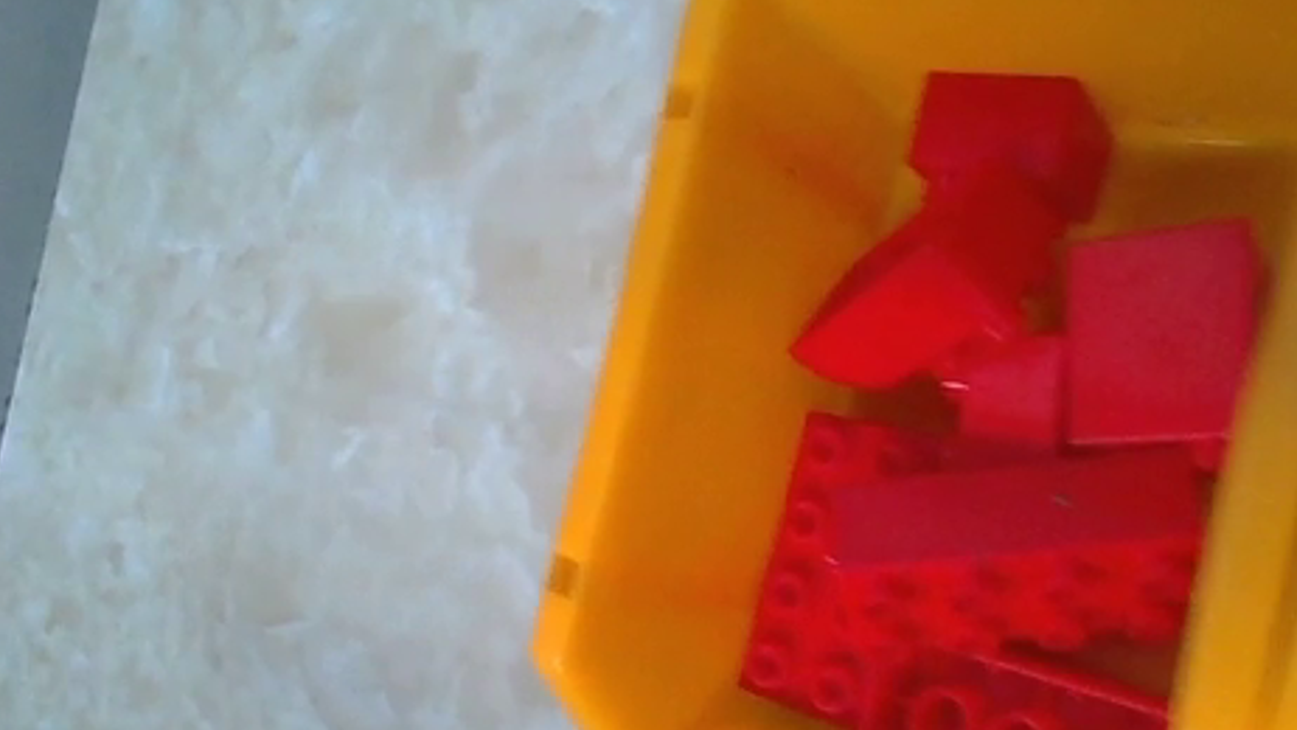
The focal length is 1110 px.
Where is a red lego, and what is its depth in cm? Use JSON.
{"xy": [1031, 122], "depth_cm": 21.1}
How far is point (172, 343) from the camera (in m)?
0.419
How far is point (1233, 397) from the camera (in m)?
0.186
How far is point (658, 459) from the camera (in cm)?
20.9
